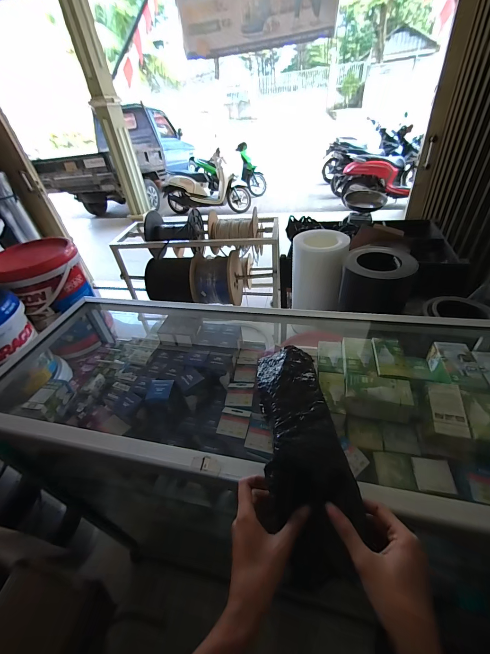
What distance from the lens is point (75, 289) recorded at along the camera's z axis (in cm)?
112.4

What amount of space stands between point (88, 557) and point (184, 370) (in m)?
1.292

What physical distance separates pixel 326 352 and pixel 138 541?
118.8cm

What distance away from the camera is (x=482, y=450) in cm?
44.8

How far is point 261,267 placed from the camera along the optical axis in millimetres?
2321

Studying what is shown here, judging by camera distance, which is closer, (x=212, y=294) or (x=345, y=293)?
(x=345, y=293)

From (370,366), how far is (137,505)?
3.920 feet

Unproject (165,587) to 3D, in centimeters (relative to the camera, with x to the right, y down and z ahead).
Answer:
(-33.2, 108.8, 113.8)

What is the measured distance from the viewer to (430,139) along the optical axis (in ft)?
5.996

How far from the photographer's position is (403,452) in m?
0.495

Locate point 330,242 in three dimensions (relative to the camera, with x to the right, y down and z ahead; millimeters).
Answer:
(340, -336, 1084)

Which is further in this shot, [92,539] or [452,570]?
[92,539]

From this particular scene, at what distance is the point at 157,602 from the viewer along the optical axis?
1106 mm

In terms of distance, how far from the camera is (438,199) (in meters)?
2.033

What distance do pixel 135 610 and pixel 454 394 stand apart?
1.407m

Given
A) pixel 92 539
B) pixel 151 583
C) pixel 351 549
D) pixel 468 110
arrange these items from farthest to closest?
pixel 468 110 > pixel 92 539 > pixel 151 583 > pixel 351 549

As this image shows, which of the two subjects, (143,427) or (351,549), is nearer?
(351,549)

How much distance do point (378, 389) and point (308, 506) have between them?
29.7cm

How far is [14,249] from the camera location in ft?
3.841

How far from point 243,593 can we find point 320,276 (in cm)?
98.1

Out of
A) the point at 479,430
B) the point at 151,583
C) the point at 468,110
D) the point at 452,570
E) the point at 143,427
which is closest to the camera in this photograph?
the point at 479,430

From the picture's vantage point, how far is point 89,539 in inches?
48.19

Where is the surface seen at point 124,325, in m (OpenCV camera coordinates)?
(-0.379, -0.005, 0.855)
